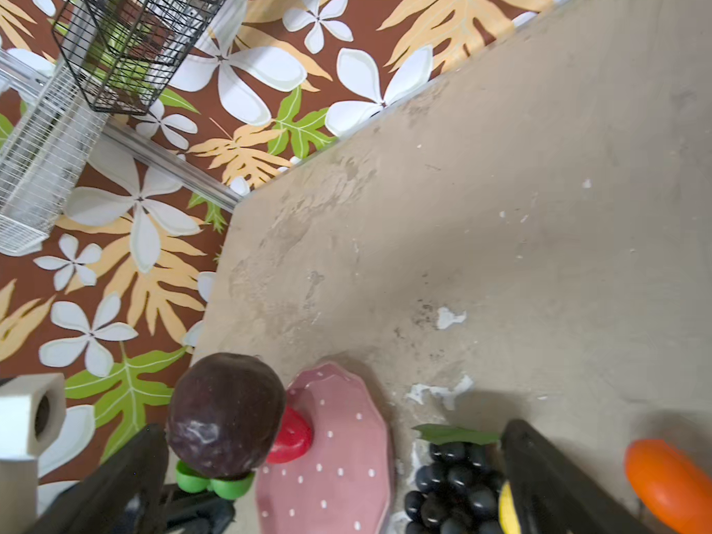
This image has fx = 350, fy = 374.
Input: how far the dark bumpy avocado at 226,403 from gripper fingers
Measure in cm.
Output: 9.2
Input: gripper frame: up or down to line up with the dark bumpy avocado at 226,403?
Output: down
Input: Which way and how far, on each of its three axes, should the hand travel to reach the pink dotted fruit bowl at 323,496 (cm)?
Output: 0.8 to the left, 28.6 down, 14.9 forward
